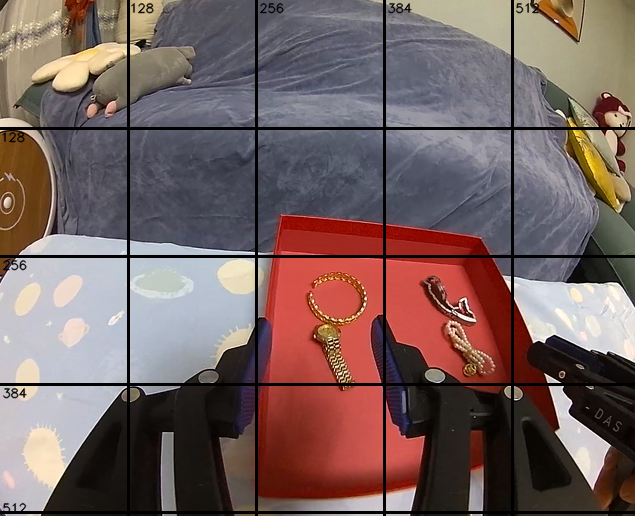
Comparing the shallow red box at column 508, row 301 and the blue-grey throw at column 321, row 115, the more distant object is the blue-grey throw.
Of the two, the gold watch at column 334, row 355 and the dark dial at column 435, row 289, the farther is the dark dial.
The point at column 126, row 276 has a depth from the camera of 244 mm.
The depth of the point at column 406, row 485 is 143 mm.
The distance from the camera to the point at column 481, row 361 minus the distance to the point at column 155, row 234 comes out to -559 mm.
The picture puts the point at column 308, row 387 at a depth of 199 mm.
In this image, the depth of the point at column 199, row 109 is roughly 636 mm.
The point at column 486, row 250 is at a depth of 277 mm.
